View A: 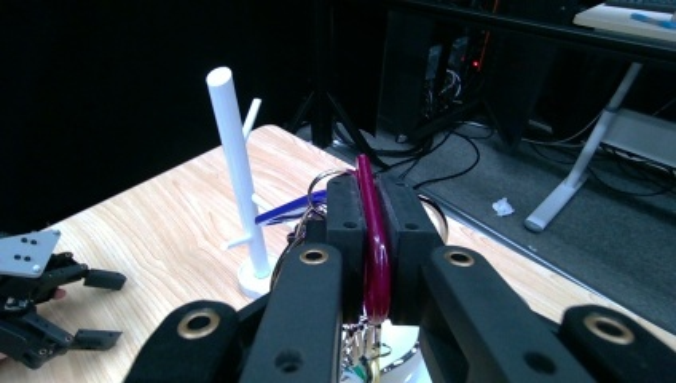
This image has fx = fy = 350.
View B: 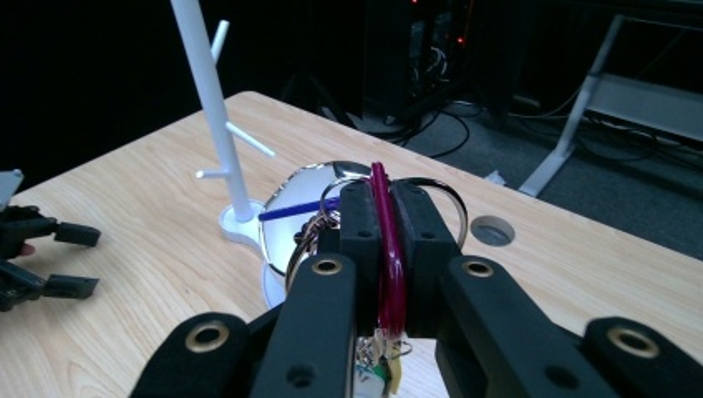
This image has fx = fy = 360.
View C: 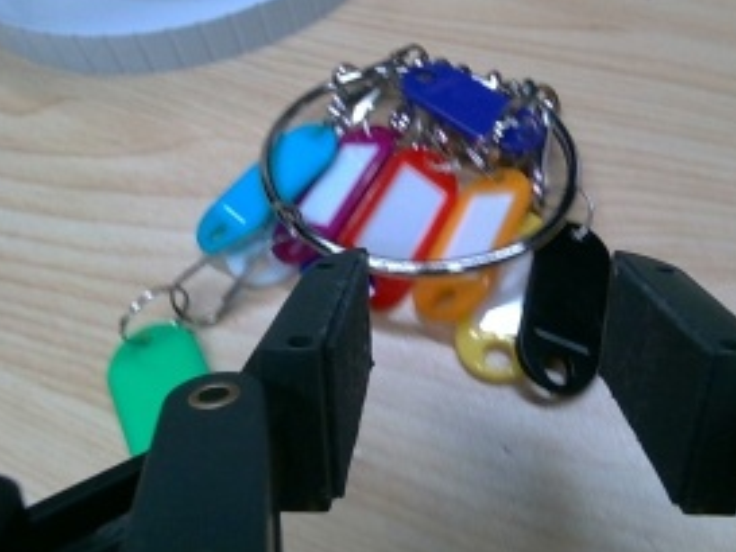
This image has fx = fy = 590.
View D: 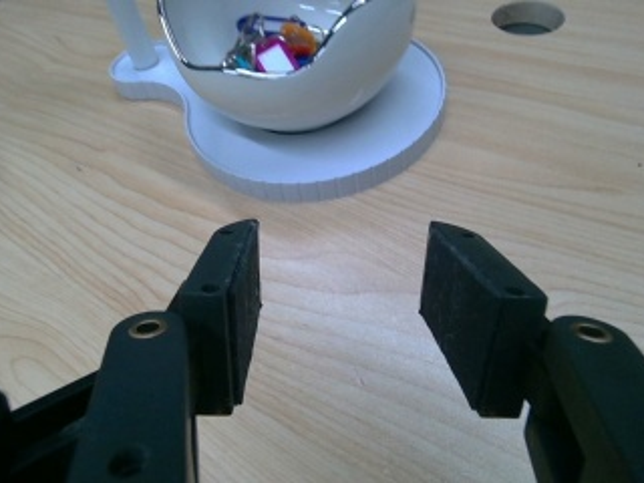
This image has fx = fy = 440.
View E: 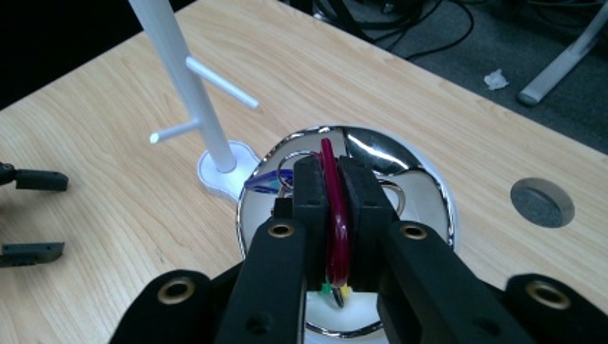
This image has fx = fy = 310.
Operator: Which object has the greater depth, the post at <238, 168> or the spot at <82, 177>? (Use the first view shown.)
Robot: spot at <82, 177>
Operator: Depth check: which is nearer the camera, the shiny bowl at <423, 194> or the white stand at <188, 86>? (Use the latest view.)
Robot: shiny bowl
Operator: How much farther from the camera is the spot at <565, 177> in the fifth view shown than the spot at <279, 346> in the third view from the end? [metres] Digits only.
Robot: 0.208
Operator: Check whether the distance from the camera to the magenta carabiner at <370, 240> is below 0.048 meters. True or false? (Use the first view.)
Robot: false
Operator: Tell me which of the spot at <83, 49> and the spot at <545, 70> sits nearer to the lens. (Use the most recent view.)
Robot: spot at <83, 49>
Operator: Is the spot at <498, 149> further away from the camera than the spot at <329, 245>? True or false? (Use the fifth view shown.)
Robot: true
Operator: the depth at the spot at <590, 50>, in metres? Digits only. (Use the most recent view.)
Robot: 1.209
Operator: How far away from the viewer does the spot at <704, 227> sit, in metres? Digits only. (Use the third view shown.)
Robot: 0.151
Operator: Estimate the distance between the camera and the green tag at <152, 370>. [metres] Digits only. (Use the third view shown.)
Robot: 0.143
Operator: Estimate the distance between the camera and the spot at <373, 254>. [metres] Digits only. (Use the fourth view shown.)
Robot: 0.220
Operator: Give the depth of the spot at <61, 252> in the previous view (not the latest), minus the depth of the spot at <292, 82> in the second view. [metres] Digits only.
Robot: -1.313
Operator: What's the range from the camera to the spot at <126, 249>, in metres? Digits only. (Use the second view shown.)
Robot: 0.415
